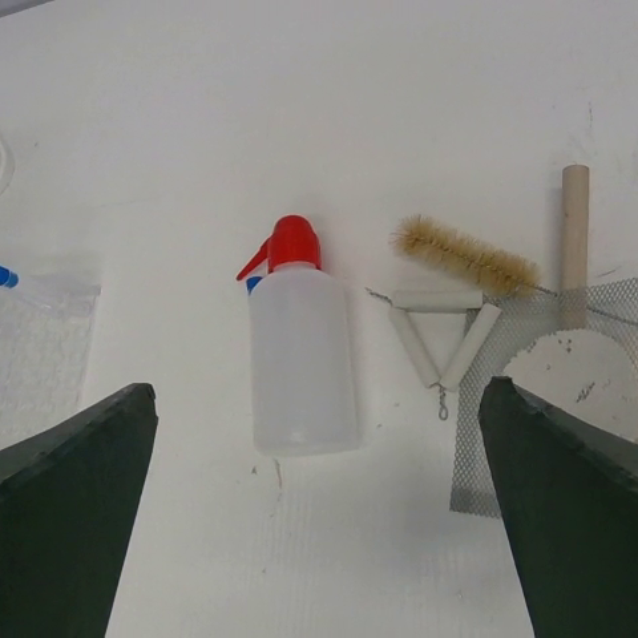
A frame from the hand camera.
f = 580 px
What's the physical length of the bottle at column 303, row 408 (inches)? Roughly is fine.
6 in
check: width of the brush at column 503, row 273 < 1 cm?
No
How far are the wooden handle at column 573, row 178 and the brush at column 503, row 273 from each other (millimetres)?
64 mm
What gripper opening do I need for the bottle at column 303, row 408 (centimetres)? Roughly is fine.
6 cm
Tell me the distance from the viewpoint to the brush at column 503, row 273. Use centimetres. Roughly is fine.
34 cm
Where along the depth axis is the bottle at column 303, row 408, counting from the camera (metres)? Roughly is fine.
0.31 m
